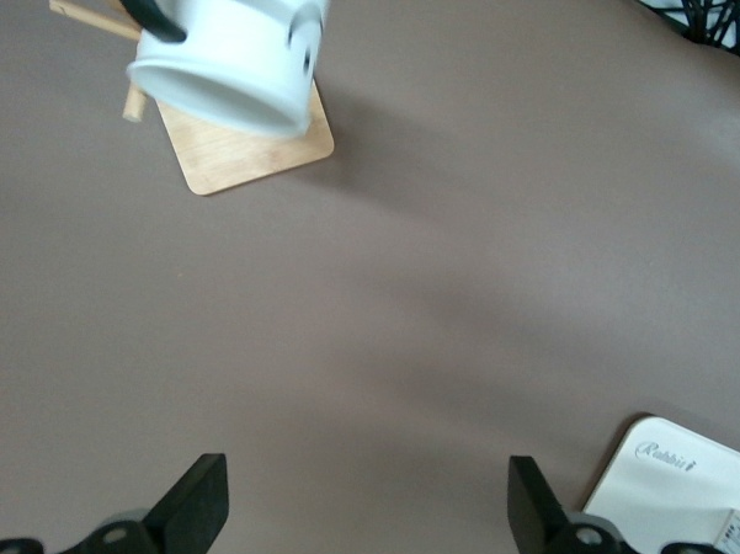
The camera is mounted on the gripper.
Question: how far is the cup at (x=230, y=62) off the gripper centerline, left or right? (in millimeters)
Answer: Left 70 mm.

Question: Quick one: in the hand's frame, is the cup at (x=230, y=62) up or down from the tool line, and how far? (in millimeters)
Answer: Up 171 mm.

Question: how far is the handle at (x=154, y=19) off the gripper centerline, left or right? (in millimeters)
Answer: Left 99 mm.

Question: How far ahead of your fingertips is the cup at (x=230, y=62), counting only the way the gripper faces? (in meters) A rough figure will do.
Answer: 0.08 m.

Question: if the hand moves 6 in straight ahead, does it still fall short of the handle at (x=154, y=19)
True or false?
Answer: False.

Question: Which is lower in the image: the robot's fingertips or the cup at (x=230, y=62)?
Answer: The robot's fingertips.

